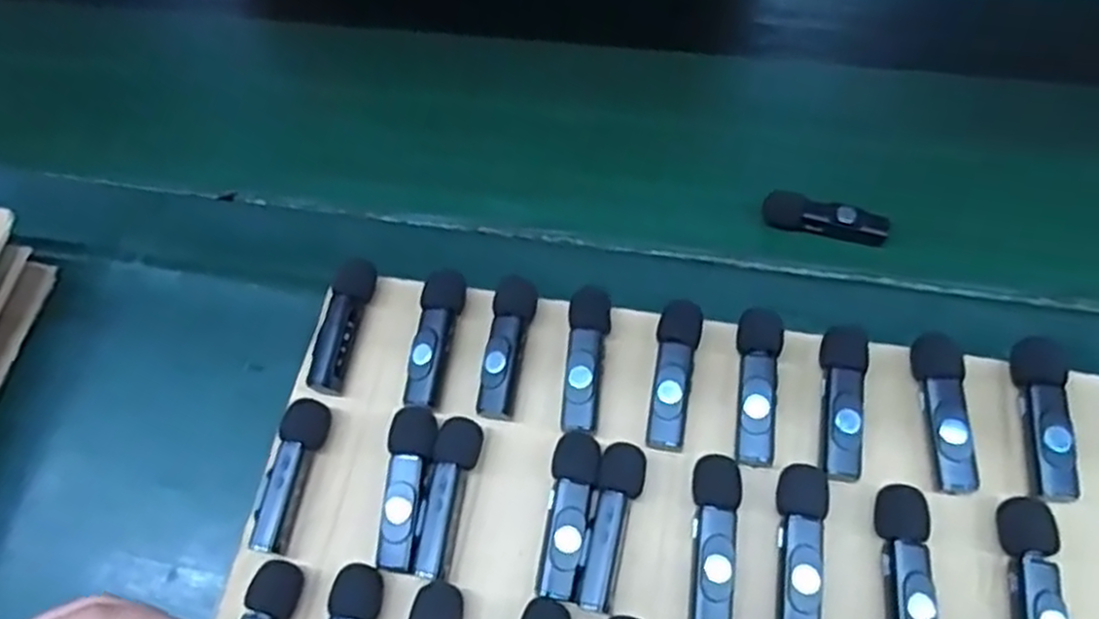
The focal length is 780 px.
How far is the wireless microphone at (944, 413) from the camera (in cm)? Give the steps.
Edge pixels: (932, 331), (955, 494)
True span across the line of sight ≈ 6.6 cm
Span in the image = √((955 − 932)² + (494 − 331)²) = 165 px
Depth = focal length × true span / span in the image = 780 × 6.6 / 165 = 31.2 cm
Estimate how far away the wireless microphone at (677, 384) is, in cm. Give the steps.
Edge pixels: (684, 299), (659, 449)
True span across the line of sight ≈ 6.5 cm
Span in the image = √((684 − 659)² + (449 − 299)²) = 152 px
Depth = focal length × true span / span in the image = 780 × 6.5 / 152 = 33.4 cm
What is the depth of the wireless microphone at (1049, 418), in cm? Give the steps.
Edge pixels: (1035, 336), (1053, 501)
True span across the line of sight ≈ 6.6 cm
Span in the image = √((1053 − 1035)² + (501 − 336)²) = 166 px
Depth = focal length × true span / span in the image = 780 × 6.6 / 166 = 31.0 cm
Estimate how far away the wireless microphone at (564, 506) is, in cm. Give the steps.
Edge pixels: (579, 431), (557, 600)
True span across the line of sight ≈ 6.9 cm
Span in the image = √((579 − 557)² + (600 − 431)²) = 170 px
Depth = focal length × true span / span in the image = 780 × 6.9 / 170 = 31.7 cm
